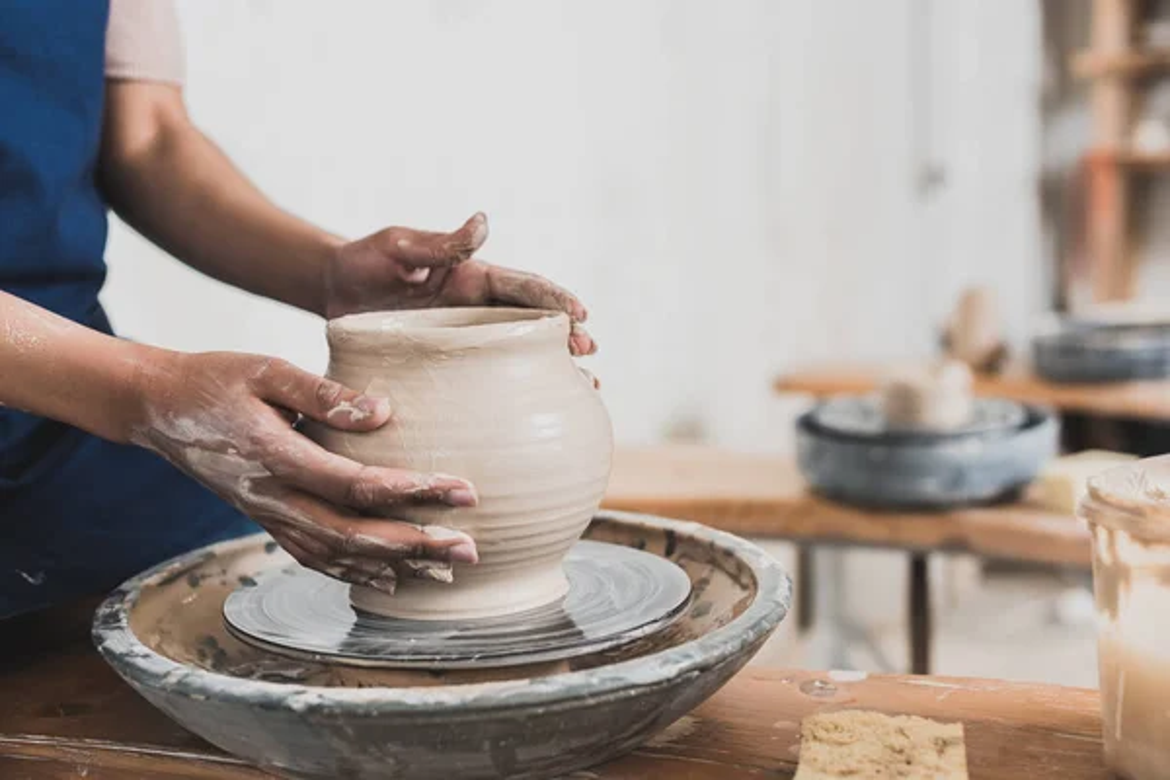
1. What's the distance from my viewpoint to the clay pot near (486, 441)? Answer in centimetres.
Close to 127.4 centimetres.
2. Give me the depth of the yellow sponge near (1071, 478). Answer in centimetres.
Approximately 203.2 centimetres.
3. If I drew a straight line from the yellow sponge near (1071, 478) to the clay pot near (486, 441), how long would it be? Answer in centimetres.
Straight line: 94.7 centimetres.
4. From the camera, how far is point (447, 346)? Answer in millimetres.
About 1277 millimetres.
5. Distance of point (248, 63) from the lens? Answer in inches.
I'd estimate 85.0 inches.
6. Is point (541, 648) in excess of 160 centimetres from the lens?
no
